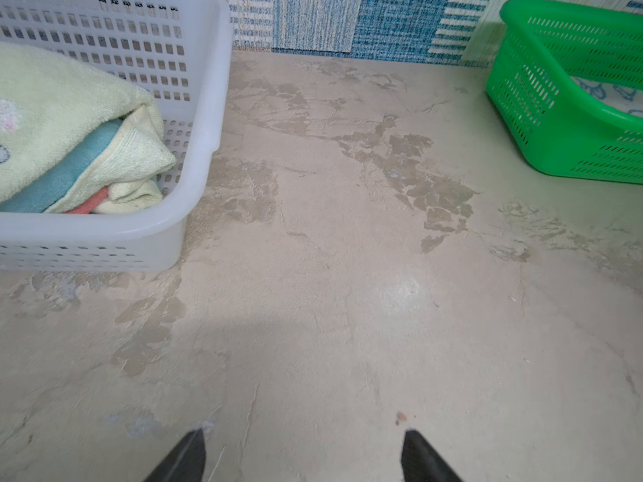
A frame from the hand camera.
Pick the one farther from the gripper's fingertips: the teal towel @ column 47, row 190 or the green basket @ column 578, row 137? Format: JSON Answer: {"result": "green basket"}
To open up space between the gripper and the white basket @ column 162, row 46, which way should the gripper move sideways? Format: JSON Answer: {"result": "right"}
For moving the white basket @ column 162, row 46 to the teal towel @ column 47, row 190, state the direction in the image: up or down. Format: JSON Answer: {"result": "down"}
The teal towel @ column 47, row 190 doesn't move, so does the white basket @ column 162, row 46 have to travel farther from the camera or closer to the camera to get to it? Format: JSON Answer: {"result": "closer"}
